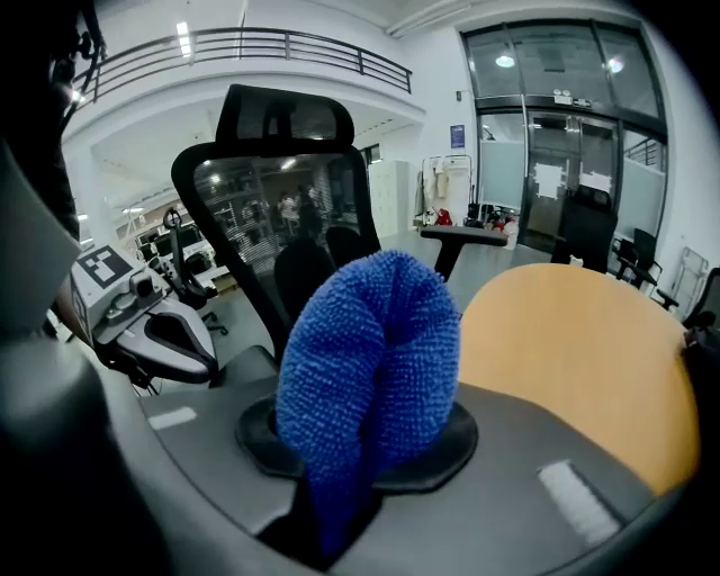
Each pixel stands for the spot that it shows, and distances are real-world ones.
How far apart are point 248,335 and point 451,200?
12.531ft

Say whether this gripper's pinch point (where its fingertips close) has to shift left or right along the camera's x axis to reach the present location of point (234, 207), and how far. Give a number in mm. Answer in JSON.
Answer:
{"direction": "left", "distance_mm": 249}

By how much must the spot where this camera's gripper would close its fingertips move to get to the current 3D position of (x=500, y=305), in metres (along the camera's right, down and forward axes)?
(0.257, -0.012, 0.147)

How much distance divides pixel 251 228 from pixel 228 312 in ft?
6.04

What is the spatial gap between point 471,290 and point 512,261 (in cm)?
119.2

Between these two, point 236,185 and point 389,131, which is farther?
point 389,131

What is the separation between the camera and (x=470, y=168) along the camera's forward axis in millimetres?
2347

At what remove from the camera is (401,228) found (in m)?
3.98

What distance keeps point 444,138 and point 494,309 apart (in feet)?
12.56

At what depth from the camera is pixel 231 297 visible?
187.9cm

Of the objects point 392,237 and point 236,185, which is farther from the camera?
point 392,237

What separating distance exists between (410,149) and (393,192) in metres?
1.09

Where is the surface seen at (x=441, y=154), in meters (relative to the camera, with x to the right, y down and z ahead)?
(1.580, -2.502, 2.680)

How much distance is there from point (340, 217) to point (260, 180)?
9.19 inches

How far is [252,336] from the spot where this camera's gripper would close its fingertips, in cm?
155.7

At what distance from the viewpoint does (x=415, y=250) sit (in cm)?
262.4

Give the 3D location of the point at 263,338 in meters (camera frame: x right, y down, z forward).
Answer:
(-0.815, 0.467, 1.287)

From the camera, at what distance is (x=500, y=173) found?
226.4cm

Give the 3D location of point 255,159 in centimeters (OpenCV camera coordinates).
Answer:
(-23.0, -27.2, 29.1)

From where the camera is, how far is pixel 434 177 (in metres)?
2.75

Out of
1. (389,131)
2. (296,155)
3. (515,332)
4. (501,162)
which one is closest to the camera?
(515,332)

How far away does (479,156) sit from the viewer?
7.858 ft

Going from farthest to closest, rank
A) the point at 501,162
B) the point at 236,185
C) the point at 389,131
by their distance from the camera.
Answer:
the point at 389,131
the point at 501,162
the point at 236,185

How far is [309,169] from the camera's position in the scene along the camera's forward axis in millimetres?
389

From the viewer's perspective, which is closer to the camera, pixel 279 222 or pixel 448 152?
pixel 279 222

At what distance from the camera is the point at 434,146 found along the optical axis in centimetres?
270.1

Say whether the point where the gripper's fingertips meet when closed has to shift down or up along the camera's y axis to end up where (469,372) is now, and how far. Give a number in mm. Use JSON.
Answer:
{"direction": "down", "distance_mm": 54}
